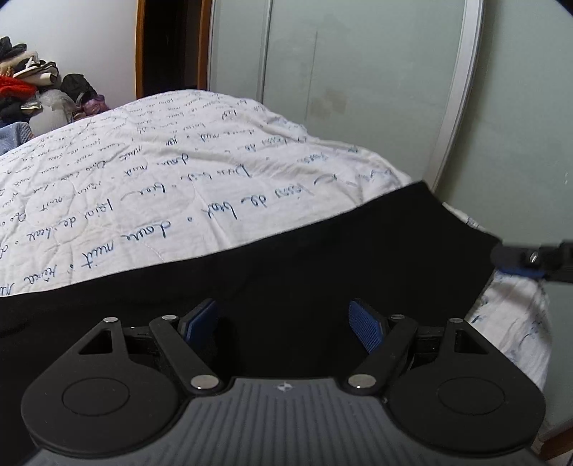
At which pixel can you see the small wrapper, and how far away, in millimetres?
not visible
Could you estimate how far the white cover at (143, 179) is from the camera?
approximately 275 millimetres
